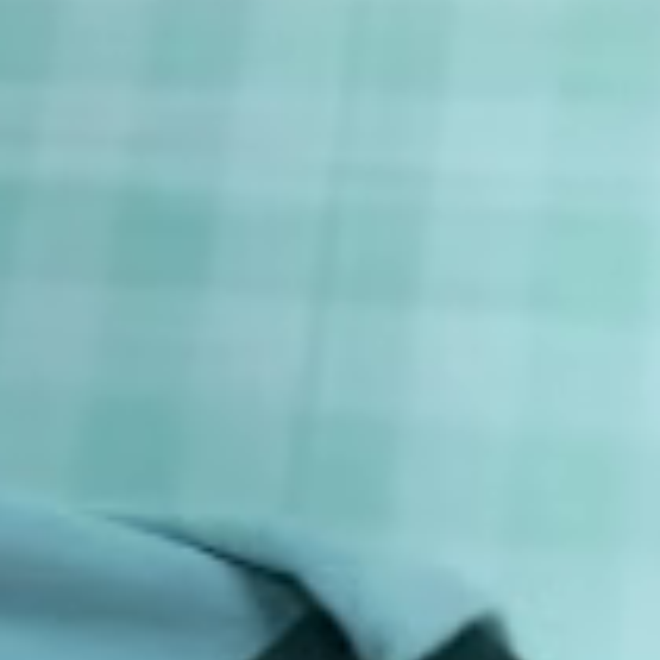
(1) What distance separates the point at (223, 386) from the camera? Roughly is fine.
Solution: 52 cm
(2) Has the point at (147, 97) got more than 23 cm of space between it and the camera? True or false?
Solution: true
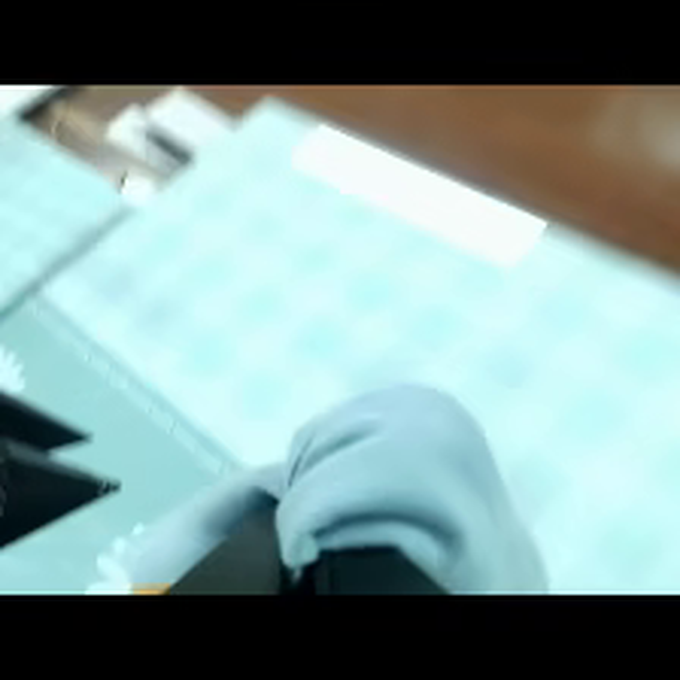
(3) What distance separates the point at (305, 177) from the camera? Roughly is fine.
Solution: 81 cm
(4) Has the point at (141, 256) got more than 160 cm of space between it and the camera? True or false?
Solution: false
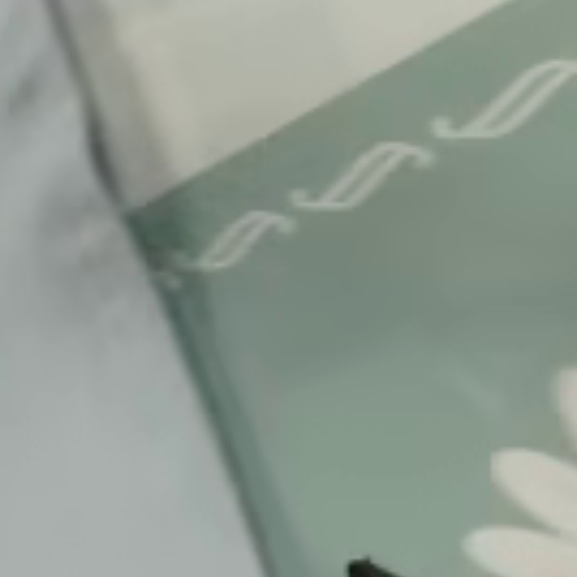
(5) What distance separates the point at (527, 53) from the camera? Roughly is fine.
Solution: 21 cm
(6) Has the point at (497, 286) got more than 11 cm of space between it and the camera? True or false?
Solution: true
